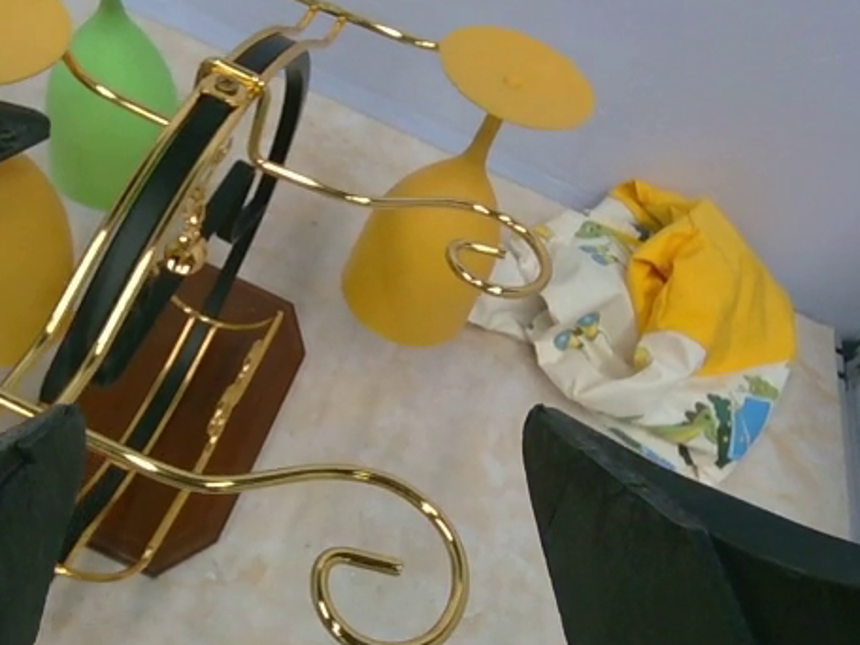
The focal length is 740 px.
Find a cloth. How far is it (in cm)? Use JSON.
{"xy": [659, 325], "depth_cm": 53.2}
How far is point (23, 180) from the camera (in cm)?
31.9
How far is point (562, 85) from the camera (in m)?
0.347
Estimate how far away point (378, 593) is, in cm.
46.2
